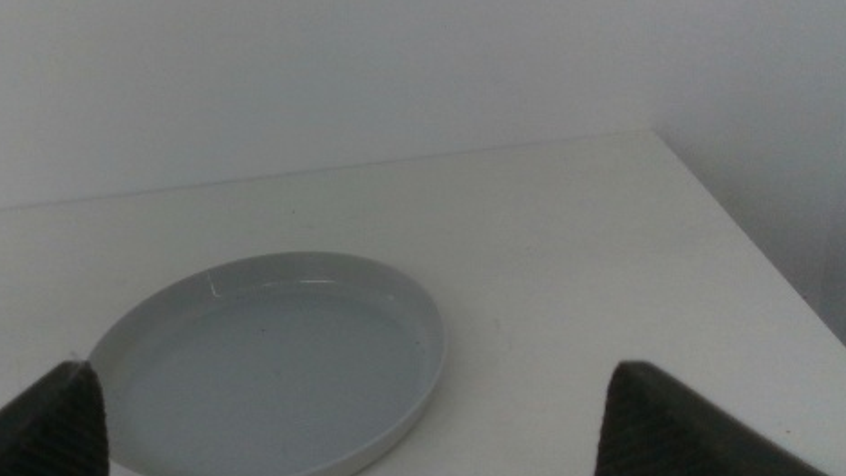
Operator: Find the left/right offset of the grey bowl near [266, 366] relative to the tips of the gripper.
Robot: left: 1.2in
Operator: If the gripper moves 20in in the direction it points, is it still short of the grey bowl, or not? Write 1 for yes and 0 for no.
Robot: 0
